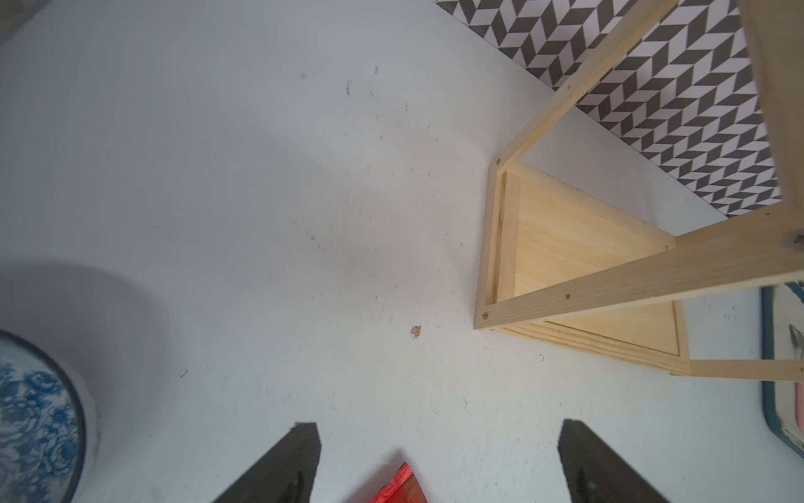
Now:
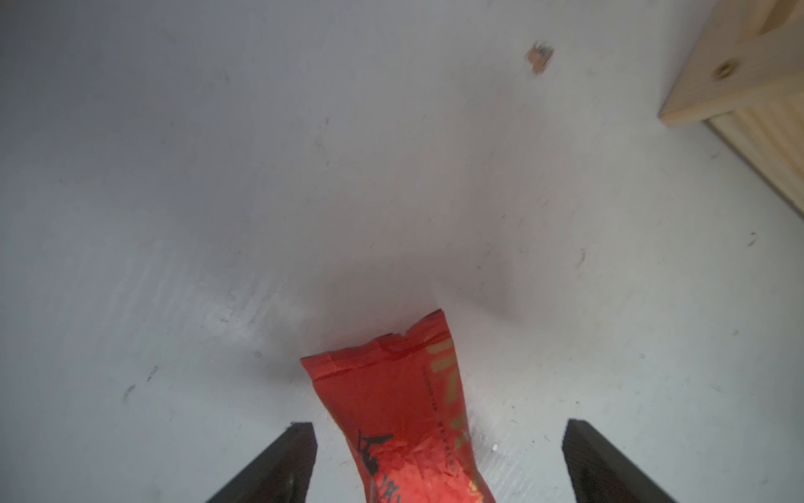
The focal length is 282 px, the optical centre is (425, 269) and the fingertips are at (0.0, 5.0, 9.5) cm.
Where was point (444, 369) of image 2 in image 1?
[414, 495]
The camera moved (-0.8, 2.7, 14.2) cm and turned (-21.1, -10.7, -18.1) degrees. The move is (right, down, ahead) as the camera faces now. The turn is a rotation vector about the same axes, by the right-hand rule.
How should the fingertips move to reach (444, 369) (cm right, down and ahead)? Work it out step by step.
Same point in image 1: (414, 495)
Lens distortion: small, but non-square pixels can throw off triangulation
Depth by eye ≈ 11.3 cm
Right of the camera ≈ 0.7 cm
Down from the camera ≈ 3.7 cm
From the fingertips = (right, down, depth) - fingertips = (0.7, 3.7, 11.3) - (0.0, 5.0, 9.5) = (0.7, -1.3, 1.8) cm
Between the fingers? no
